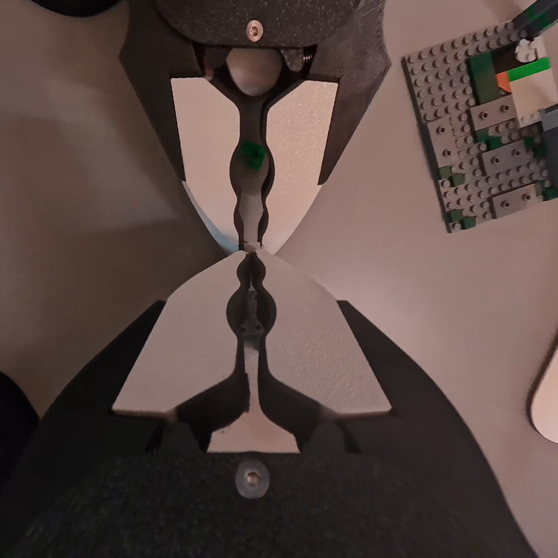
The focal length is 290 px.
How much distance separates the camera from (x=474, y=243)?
23.4 centimetres

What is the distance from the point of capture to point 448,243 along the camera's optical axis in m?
0.23

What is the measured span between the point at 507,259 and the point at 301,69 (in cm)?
21.6

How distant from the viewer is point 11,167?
17.8 centimetres

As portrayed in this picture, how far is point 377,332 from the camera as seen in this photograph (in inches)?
3.45

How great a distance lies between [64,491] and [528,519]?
365 mm

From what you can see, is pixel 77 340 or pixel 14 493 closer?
pixel 14 493

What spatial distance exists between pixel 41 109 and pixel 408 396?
0.26 metres

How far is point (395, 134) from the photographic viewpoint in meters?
0.22

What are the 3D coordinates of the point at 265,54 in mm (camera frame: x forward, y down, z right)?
(120, -95, -7)

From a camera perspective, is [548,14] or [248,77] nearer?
[248,77]

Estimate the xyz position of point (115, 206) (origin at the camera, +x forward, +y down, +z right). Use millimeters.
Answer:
(192, -51, -115)

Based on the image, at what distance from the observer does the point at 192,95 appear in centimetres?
11.0

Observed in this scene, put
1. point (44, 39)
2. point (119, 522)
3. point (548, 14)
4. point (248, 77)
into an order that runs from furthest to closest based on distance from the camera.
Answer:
point (548, 14) → point (44, 39) → point (248, 77) → point (119, 522)

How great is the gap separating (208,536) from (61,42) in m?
0.27

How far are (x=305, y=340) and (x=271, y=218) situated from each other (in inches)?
3.06

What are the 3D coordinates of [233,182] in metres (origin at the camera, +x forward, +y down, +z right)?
(0.137, -0.047, -0.023)

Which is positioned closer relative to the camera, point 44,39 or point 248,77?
point 248,77

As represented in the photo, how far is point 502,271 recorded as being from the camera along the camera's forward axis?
0.788 ft

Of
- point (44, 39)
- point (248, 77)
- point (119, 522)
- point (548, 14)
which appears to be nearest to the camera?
point (119, 522)

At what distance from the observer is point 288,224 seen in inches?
5.80

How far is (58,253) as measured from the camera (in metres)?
0.19

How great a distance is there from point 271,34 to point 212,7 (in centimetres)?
2.1
